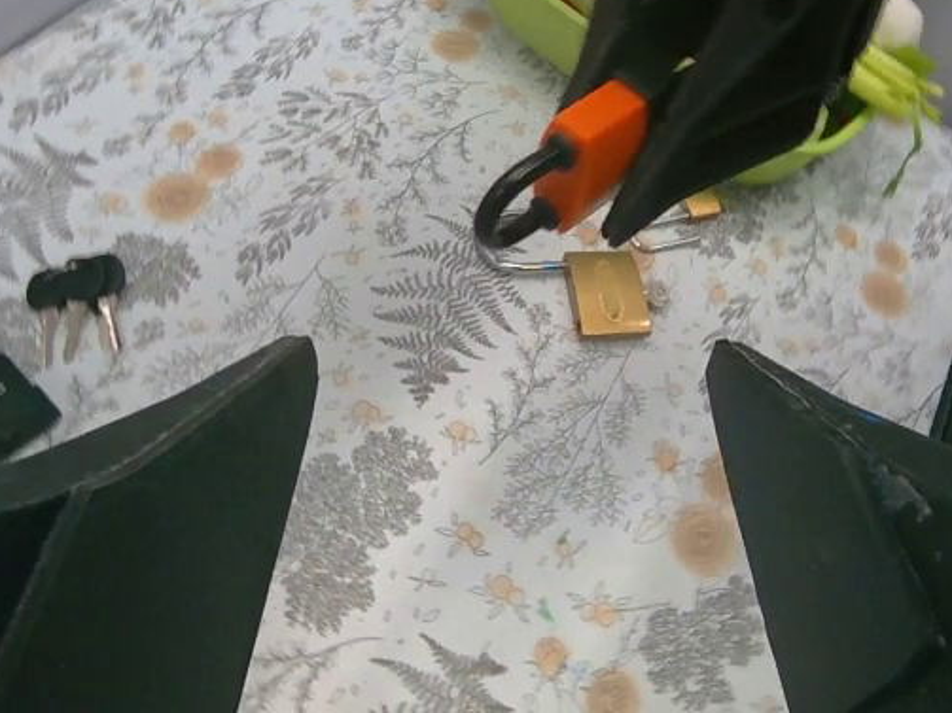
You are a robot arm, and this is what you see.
Where in the image can you see an orange padlock? Answer in JSON.
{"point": [591, 154]}
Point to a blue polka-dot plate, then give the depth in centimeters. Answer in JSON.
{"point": null, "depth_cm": null}
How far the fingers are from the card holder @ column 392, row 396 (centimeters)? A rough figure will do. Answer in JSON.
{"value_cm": null}
